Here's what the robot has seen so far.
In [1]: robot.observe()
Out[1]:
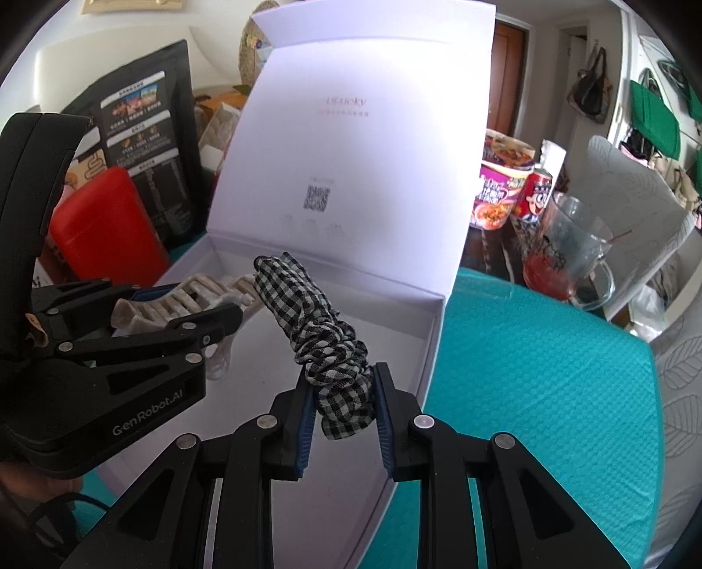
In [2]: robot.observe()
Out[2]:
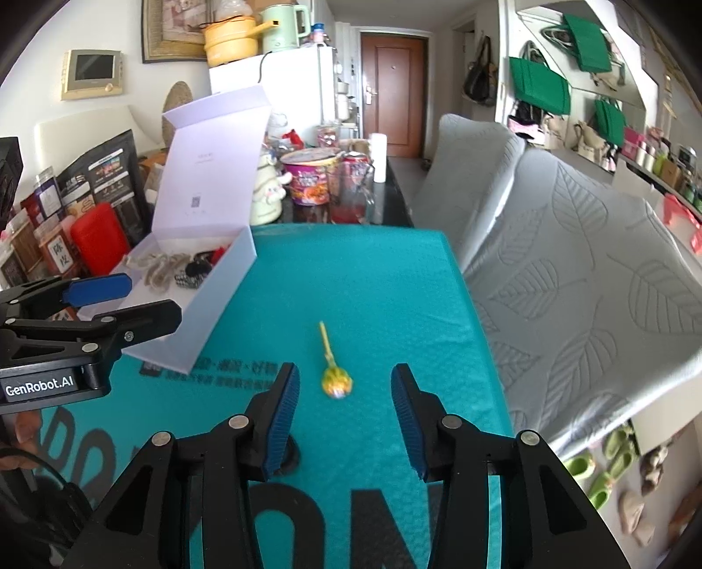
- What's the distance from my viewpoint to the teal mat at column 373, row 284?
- 33.8 centimeters.
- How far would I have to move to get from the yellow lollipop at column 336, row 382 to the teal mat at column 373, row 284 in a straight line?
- 15.0 centimeters.
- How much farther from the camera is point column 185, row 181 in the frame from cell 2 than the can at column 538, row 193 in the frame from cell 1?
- 6.9 centimeters.
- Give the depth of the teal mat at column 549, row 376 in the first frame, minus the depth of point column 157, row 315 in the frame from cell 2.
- 6.2 centimeters.
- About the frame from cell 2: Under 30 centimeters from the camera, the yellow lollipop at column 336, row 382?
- Yep.
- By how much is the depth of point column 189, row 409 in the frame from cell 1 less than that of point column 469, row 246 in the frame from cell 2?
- 47.6 centimeters.
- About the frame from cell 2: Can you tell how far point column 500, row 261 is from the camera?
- 41.1 centimeters.
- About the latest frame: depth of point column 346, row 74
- 248.4 centimeters.
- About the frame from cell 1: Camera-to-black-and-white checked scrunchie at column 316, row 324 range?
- 10.9 centimeters.
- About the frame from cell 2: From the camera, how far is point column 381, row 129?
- 323.7 centimeters.
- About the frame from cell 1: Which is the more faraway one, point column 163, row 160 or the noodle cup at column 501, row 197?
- The noodle cup at column 501, row 197.
